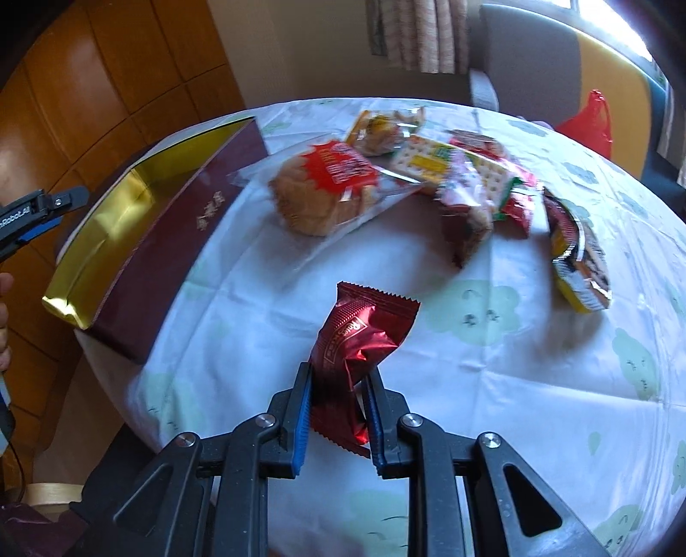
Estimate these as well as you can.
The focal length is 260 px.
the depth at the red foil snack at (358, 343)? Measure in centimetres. Depth: 9.4 centimetres.
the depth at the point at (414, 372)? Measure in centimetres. Depth: 12.5 centimetres.
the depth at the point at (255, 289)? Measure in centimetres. Depth: 16.9 centimetres.
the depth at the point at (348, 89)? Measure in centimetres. Depth: 107.7 centimetres.
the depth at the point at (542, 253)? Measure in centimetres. Depth: 15.1 centimetres.
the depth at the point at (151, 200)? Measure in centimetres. Depth: 30.8 centimetres.
